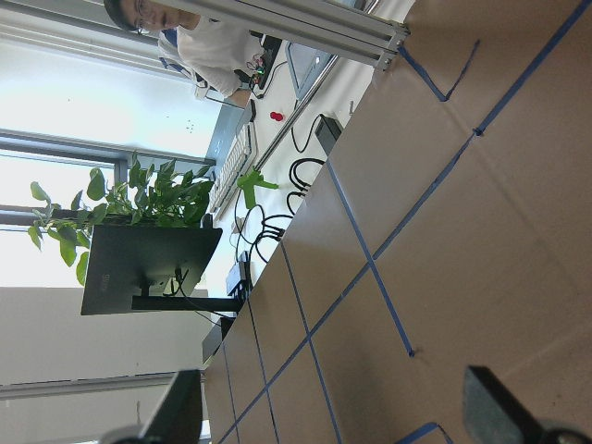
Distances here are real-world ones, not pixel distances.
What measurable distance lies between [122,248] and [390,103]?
76.2 centimetres

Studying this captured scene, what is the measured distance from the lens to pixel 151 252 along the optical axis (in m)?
1.127

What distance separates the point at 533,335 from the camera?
42.4 cm

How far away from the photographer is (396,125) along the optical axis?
635 mm

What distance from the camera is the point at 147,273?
1199 mm

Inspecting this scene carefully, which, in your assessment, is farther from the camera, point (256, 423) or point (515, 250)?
point (256, 423)

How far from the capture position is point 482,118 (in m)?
0.499

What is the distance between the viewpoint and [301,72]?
3.424ft

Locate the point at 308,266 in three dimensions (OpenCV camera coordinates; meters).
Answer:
(0.021, 0.088, 0.844)

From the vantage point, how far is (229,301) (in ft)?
4.283

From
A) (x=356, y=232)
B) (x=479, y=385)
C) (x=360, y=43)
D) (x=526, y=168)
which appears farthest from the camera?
(x=356, y=232)

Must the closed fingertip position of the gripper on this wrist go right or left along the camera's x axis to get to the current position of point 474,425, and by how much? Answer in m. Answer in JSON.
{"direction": "right", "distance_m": 0.044}

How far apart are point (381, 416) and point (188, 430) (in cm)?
55.6

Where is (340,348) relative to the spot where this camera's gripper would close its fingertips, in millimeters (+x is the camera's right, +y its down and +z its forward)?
(60, 154, 561)

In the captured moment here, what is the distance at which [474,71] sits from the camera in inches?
20.24

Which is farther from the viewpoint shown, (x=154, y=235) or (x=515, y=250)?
(x=154, y=235)

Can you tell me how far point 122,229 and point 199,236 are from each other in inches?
7.58

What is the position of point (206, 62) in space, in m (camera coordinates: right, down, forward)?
(-0.344, -0.603, 1.624)

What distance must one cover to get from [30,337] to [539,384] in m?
2.628

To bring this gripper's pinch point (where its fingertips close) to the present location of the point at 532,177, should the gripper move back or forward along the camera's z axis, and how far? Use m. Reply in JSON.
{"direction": "forward", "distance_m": 0.278}

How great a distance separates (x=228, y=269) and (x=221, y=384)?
1.250 feet

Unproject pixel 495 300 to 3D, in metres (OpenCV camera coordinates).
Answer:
(0.214, 0.085, 0.465)

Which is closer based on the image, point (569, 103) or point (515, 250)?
point (569, 103)

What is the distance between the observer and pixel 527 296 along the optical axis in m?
0.432

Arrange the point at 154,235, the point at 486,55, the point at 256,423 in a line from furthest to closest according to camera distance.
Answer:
the point at 154,235 → the point at 256,423 → the point at 486,55

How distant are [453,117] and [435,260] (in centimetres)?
18.2

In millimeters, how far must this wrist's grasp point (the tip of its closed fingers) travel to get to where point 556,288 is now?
340
